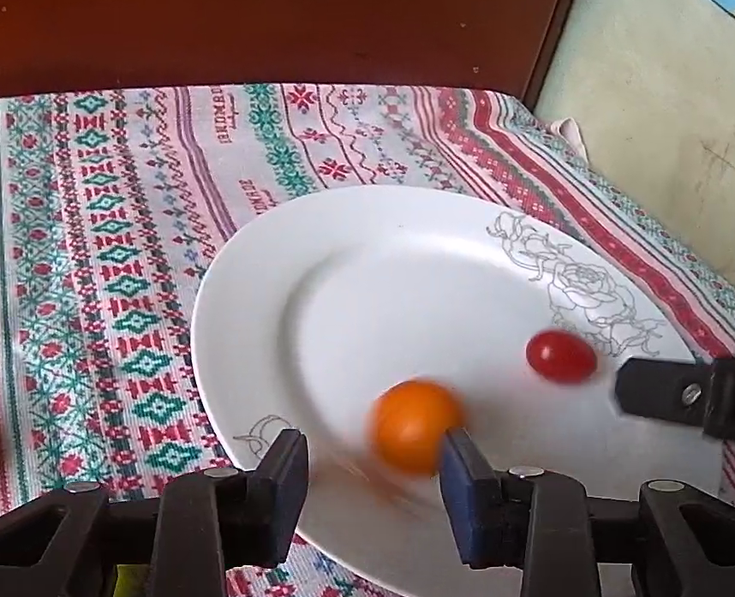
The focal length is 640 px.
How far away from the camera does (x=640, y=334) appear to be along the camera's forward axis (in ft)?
0.87

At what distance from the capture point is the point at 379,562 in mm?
160

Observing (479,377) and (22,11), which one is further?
(22,11)

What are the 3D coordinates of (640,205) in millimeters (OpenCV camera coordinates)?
(180, -61, 393)

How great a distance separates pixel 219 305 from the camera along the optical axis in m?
0.22

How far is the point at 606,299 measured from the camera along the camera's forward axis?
0.28m

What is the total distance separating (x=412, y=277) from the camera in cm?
26.7

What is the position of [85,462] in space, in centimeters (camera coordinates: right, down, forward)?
(-8.3, 4.8, 17.2)

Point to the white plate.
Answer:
(290, 292)

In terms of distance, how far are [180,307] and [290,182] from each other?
10.6cm

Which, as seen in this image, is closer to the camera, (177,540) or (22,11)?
(177,540)

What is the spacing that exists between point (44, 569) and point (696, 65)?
1.311ft

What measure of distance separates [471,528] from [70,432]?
130mm

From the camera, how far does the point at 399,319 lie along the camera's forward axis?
246 millimetres

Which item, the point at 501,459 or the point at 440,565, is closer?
the point at 440,565

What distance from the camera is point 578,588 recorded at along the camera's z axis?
2.65 inches

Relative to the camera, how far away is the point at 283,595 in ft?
0.52

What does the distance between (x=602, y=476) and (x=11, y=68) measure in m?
0.32
